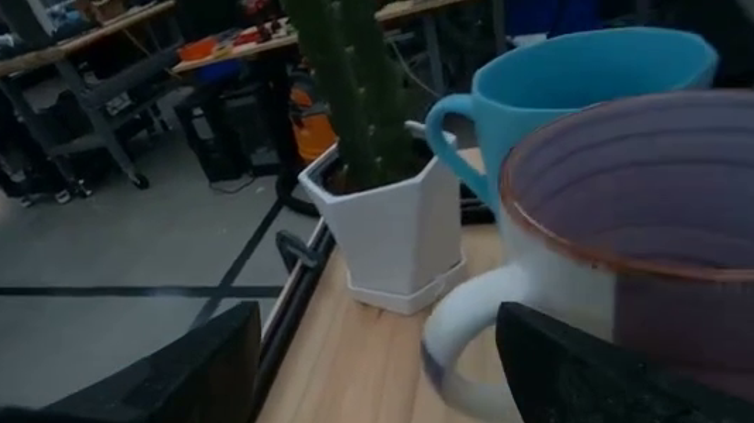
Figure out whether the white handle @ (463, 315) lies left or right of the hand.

right

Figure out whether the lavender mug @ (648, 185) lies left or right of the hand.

right

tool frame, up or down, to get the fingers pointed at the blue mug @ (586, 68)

up

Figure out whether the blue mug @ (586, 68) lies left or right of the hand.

right

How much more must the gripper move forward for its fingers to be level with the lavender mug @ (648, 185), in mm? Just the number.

46

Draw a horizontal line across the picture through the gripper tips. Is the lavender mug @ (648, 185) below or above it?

above

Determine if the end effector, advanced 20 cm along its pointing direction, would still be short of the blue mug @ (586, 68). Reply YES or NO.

NO

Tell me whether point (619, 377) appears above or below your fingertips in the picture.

below

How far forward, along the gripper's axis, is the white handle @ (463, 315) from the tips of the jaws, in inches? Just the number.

0.4

